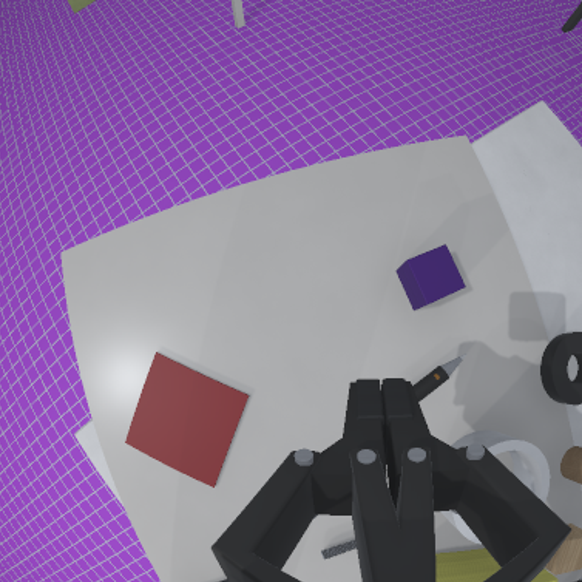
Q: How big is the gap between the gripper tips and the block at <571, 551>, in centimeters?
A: The gap is 32.6 centimeters.
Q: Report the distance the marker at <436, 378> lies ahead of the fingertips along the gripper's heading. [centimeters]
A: 14.6 centimeters in the pointing direction.
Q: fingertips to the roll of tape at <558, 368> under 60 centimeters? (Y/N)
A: Y.
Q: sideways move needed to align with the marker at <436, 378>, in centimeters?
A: For the marker at <436, 378>: 6.1 centimeters right.
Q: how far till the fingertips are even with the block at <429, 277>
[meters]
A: Estimated 0.165 meters.
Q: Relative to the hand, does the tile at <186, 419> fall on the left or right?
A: Left for the tile at <186, 419>.
